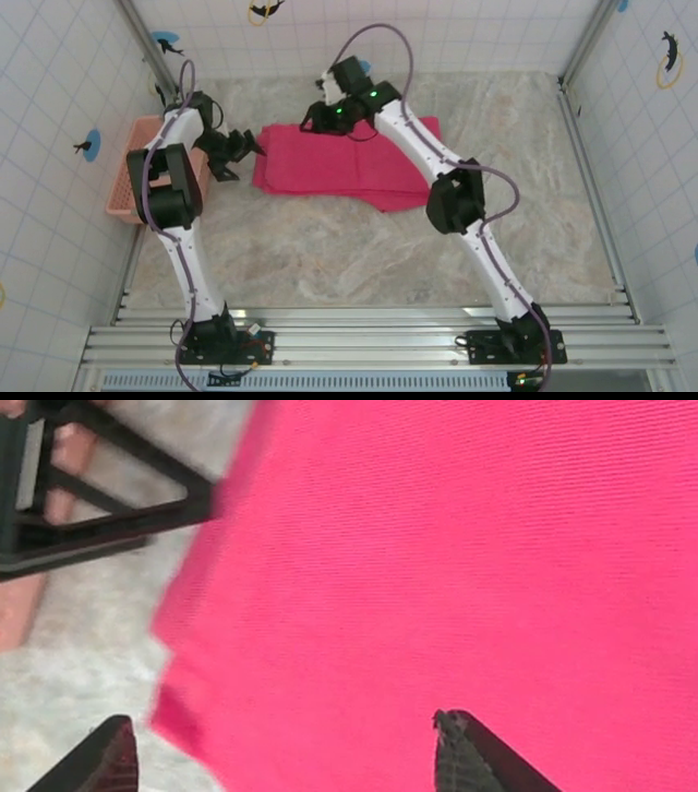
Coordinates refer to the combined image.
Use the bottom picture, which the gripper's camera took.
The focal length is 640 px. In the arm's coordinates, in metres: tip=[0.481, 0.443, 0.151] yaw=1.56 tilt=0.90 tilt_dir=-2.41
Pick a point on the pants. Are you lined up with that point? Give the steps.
Pants: pixel (529, 480)
Where the gripper would land if lowered vertically: (550, 683)
Error right in the image ≈ -0.002 m
Error up in the image ≈ 0.060 m
Image right, in the arm's axes = (cos(yaw), sin(yaw)) = (cos(1.56), sin(1.56)) = (0.011, 1.000)
Image up, in the arm's axes = (-sin(yaw), cos(yaw)) = (-1.000, 0.011)
Move = error right · image right + error up · image up = -0.002 · (0.011, 1.000) + 0.060 · (-1.000, 0.011) = (-0.060, -0.001) m
Target = tip + move = (0.481, 0.443) + (-0.060, -0.001) = (0.421, 0.442) m
Distance to move = √((-0.060)² + (-0.001)²) = 0.060 m
Lined up (within 0.02 m)? 0.060 ≥ 0.02, so no
